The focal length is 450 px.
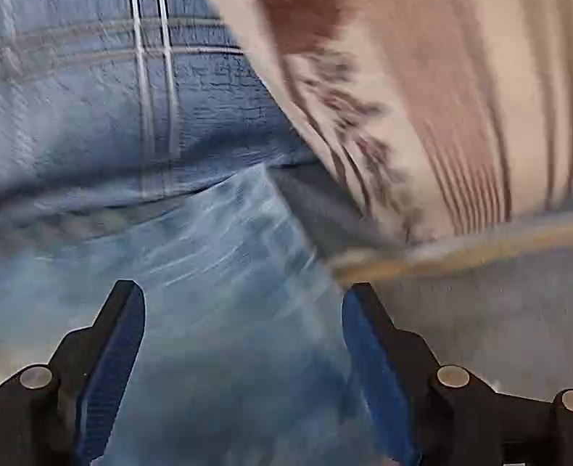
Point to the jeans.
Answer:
(13, 365)

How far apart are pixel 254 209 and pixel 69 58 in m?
0.13

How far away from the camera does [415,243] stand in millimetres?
241

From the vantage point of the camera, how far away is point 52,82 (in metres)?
0.20

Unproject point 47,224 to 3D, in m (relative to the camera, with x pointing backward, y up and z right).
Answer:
(-0.238, 0.002, -0.141)

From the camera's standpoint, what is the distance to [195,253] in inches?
9.74

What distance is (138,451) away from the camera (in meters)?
0.18

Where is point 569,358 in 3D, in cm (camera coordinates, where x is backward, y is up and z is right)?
(-20.5, -7.4, 15.7)

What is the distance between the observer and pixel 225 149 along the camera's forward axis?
0.24 meters

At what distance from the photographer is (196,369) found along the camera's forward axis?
0.683 ft

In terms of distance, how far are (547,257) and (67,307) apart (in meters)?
0.28

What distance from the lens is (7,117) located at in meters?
0.20

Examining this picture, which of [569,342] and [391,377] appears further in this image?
[569,342]

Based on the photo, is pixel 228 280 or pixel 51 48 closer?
pixel 51 48

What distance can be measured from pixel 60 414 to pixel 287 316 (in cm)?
16.2

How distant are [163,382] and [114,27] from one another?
0.17 m

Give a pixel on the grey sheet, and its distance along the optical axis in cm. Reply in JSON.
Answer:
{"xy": [521, 329], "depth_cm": 21.6}

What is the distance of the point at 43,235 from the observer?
0.792 ft
